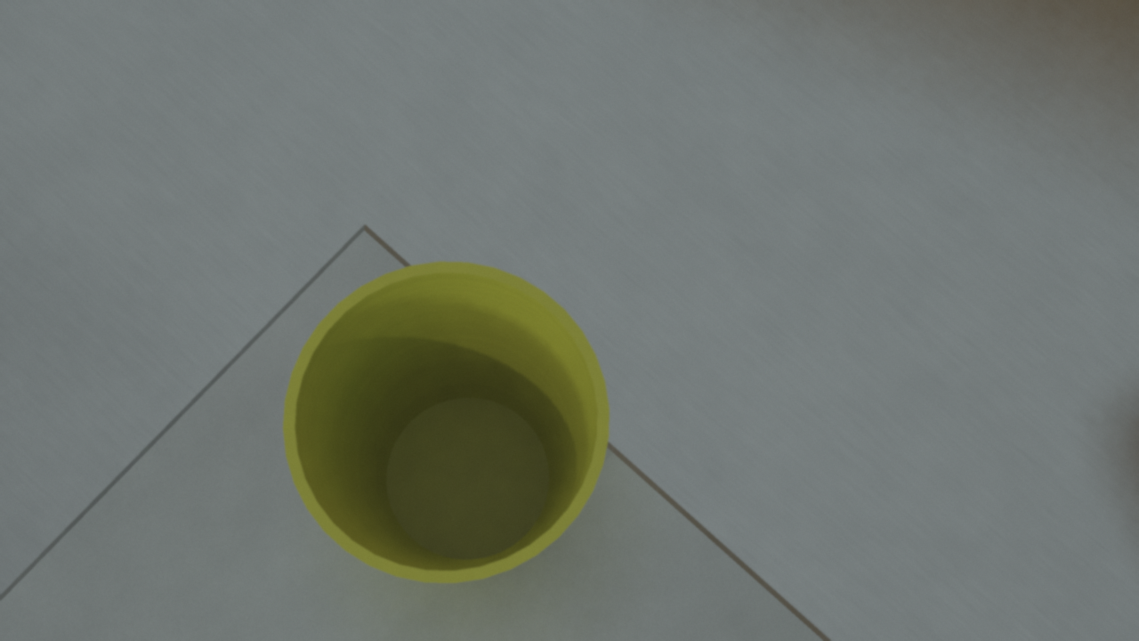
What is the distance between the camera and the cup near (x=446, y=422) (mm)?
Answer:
495
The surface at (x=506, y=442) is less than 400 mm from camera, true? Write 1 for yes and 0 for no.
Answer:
0
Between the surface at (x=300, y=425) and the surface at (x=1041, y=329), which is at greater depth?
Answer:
surface at (x=1041, y=329)
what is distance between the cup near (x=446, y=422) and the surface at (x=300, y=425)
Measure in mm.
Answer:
105
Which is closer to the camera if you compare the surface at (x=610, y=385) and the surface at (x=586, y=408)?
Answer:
surface at (x=586, y=408)
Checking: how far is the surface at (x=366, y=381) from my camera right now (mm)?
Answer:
441
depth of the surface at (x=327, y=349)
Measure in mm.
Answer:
402
